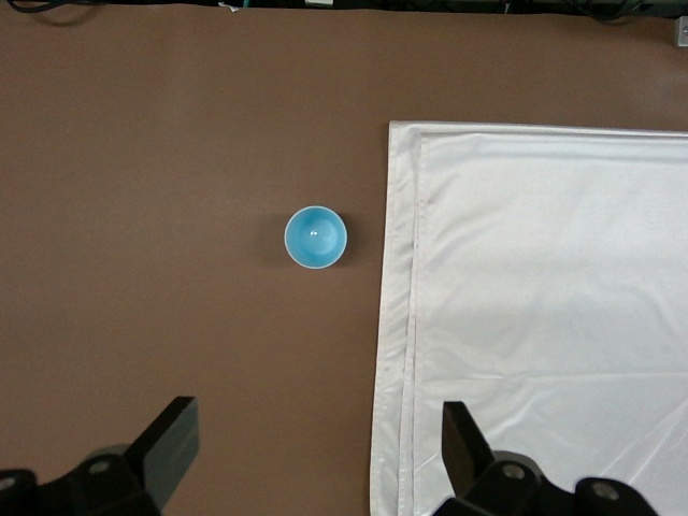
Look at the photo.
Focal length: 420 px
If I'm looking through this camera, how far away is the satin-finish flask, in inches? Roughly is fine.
I can't spot any satin-finish flask.
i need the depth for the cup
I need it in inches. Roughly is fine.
23 inches from the camera.
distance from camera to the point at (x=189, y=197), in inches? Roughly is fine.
About 23 inches from the camera.
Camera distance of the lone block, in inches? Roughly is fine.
There isn't a lone block in this view.
